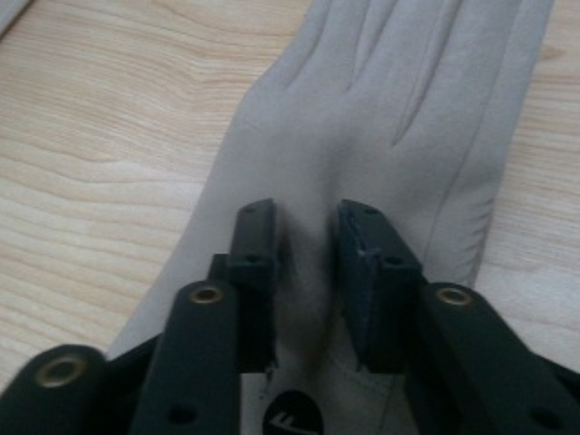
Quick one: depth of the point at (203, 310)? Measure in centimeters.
6.4 cm
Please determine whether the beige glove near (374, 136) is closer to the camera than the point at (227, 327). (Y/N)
N
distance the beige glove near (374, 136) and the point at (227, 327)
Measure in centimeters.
7.6 cm
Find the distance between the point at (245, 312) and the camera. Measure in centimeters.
7.5 cm
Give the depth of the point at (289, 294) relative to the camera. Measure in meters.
0.098 m
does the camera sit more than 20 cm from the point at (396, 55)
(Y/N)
N
